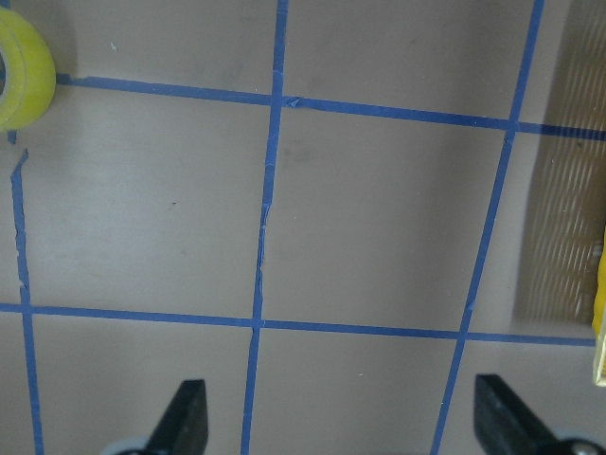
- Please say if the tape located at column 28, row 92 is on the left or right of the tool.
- Looks like left.
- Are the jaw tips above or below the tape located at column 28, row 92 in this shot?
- The jaw tips appear below the tape located at column 28, row 92 in the shot.
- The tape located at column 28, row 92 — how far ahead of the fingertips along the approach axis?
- 0.226 m or so.
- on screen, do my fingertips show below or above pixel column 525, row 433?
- In the camera image, the fingertips are above pixel column 525, row 433.
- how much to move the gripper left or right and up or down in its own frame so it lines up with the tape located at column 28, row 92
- Move 0.246 m to the left and 0.147 m up.
